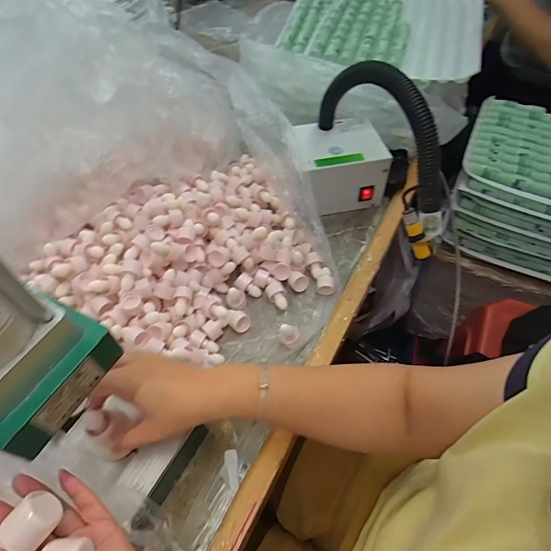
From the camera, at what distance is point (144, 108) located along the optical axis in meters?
0.493

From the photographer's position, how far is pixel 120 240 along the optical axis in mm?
550

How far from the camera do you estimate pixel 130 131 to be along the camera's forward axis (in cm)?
51.9

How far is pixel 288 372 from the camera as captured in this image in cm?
38.1

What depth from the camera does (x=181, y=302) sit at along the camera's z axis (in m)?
0.529

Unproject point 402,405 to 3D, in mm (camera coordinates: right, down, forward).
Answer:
(119, 122, 365)

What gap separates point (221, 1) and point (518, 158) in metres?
1.224

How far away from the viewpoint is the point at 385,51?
0.713 m

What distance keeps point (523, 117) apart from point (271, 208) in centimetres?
63.0

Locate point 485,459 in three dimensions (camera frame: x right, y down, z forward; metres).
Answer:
(0.144, 0.126, 0.266)

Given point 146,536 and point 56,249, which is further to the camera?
point 56,249

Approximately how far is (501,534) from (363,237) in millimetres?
483

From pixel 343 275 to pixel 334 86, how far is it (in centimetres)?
28.2

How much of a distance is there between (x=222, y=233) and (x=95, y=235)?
0.178 meters

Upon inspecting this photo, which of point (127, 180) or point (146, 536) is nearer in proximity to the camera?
point (146, 536)

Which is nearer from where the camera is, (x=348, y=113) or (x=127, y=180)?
(x=127, y=180)

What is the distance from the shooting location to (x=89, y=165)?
512 millimetres

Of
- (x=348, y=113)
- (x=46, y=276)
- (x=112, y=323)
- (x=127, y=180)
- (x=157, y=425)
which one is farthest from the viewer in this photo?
(x=348, y=113)

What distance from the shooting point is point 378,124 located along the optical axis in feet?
2.272

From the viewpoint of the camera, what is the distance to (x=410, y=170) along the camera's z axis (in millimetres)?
684

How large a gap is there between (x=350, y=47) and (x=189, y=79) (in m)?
0.310

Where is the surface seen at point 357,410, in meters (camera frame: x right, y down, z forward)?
(0.079, 0.129, 0.371)

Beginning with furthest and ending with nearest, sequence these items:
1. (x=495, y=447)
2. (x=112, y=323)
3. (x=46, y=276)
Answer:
(x=46, y=276), (x=112, y=323), (x=495, y=447)
